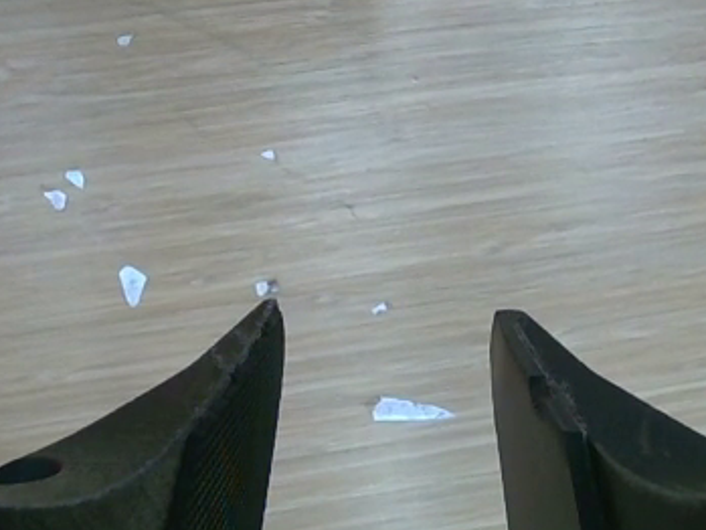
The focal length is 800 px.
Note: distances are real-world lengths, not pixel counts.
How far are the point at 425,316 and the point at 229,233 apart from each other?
85 millimetres

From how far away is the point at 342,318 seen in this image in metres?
0.316

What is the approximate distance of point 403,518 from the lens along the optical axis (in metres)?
0.372

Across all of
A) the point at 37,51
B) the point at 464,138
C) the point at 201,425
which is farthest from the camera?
the point at 464,138

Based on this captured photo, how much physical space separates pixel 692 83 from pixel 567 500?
24.4cm

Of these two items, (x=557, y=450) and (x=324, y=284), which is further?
(x=324, y=284)

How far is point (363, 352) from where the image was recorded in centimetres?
32.5

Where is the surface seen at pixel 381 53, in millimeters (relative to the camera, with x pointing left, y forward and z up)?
(-10, 267, 72)

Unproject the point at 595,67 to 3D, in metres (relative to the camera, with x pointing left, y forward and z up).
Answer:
(-0.087, 0.276, 0.071)

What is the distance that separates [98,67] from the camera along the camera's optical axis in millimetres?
260

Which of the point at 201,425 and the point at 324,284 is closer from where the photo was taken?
the point at 201,425

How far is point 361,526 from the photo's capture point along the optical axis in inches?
14.59

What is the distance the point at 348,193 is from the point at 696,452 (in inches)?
8.72

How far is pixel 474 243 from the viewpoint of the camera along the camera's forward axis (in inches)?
12.03

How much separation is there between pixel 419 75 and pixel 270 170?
0.205ft

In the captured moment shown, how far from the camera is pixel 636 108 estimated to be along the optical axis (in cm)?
28.5

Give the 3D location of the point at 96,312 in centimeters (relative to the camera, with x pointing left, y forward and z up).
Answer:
(9.5, 30.4, -1.7)

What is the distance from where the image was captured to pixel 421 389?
0.336 metres

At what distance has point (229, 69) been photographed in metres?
0.264

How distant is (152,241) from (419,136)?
103 millimetres

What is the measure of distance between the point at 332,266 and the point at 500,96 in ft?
0.292

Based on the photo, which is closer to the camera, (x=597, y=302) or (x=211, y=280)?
(x=211, y=280)

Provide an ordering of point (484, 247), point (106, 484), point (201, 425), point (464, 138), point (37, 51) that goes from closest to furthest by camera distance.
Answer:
point (106, 484) < point (201, 425) < point (37, 51) < point (464, 138) < point (484, 247)
